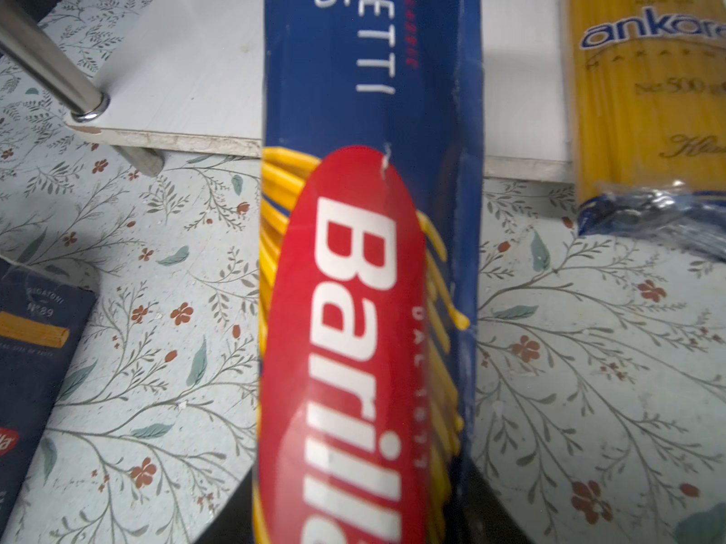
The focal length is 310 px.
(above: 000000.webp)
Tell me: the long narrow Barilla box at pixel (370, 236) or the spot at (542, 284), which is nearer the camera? long narrow Barilla box at pixel (370, 236)
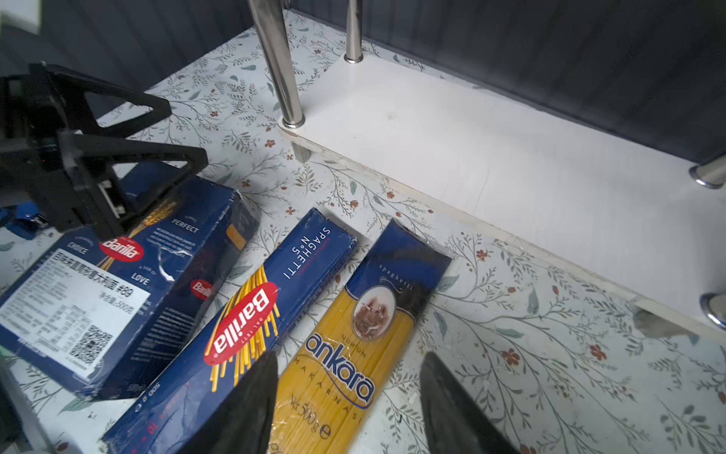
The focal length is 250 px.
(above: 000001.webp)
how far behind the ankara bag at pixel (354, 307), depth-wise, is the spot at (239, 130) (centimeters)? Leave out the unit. 16.2
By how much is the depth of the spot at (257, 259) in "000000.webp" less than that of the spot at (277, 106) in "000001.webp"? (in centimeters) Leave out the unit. 21.1
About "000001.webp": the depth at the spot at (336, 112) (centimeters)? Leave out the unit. 34.5
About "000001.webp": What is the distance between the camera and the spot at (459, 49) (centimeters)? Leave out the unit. 49.8
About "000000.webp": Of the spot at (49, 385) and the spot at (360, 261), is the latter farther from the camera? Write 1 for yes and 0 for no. 0
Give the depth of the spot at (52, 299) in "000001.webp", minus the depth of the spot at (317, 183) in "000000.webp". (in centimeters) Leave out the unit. 15.3
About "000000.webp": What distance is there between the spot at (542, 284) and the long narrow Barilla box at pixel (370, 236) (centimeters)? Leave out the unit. 18.8
